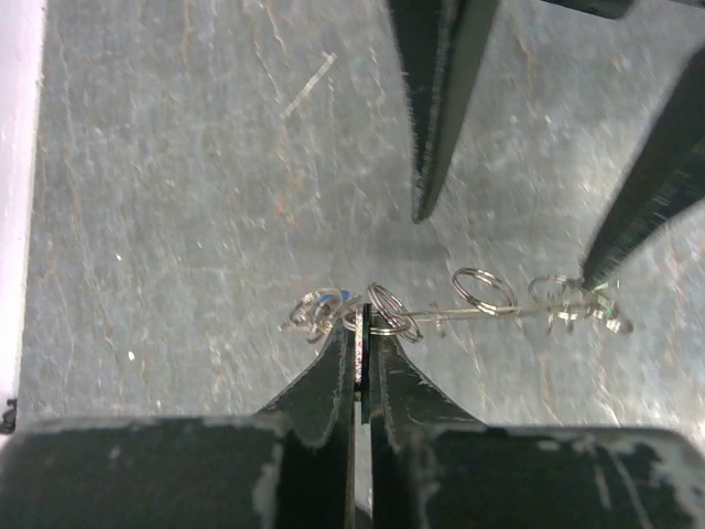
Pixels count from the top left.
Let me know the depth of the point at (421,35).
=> 110 millimetres
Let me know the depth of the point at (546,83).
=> 341 millimetres
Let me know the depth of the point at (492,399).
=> 358 millimetres
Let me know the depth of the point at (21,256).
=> 524 millimetres
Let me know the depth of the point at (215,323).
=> 441 millimetres
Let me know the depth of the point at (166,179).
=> 456 millimetres
